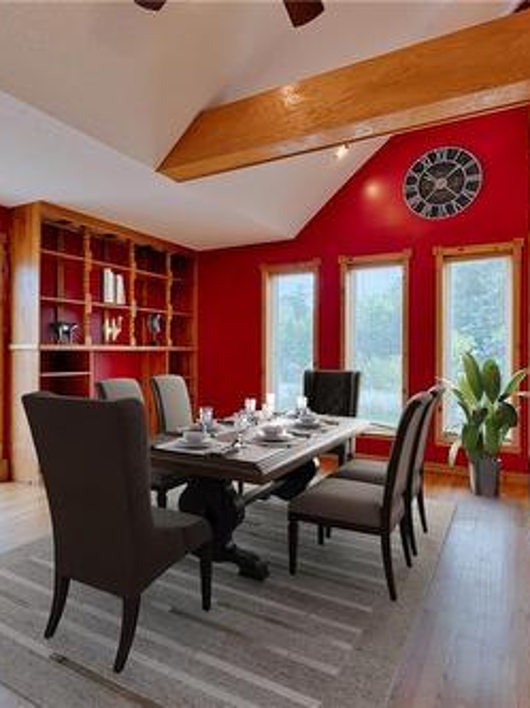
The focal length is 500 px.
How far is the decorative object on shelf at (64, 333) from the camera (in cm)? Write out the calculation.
Endpoints: (50, 331), (80, 331)
True span ≈ 27.8 cm
Span in pixels = 80 − 50 = 30 px
Depth = focal length × true span ÷ span in pixels = 500 × 27.8 ÷ 30 = 463.3 cm
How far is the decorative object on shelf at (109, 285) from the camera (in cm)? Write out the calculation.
Endpoints: (108, 268), (108, 302)
True span ≈ 35.7 cm
Span in pixels = 302 − 268 = 34 px
Depth = focal length × true span ÷ span in pixels = 500 × 35.7 ÷ 34 = 525.0 cm
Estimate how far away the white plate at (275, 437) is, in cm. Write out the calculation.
Endpoints: (257, 437), (293, 437)
True span ≈ 19.2 cm
Span in pixels = 293 − 257 = 36 px
Depth = focal length × true span ÷ span in pixels = 500 × 19.2 ÷ 36 = 266.7 cm
